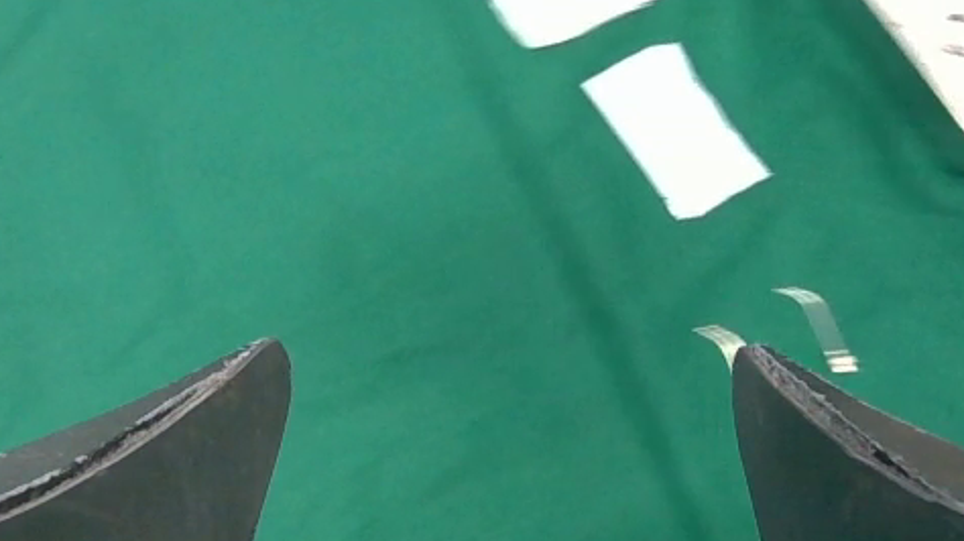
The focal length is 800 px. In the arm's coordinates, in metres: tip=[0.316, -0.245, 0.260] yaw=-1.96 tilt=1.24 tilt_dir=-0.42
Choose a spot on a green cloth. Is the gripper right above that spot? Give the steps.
Green cloth: pixel (220, 104)
Going straight down, the gripper lands at: (500, 479)
Offset right in the image: about -0.154 m
Offset up in the image: about 0.190 m
Image right, in the arm's axes = (cos(yaw), sin(yaw)) = (cos(-1.96), sin(-1.96)) = (-0.379, -0.925)
Image up, in the arm's axes = (-sin(yaw), cos(yaw)) = (0.925, -0.379)
Move = offset right * image right + offset up * image up = -0.154 * (-0.379, -0.925) + 0.190 * (0.925, -0.379) = (0.234, 0.070) m
Goal = tip + move = (0.316, -0.245) + (0.234, 0.070) = (0.550, -0.175) m
Length of the move = sqrt(0.234^2 + 0.070^2) = 0.244 m
Lined up (within 0.02 m)? 0.244 >= 0.02, so no
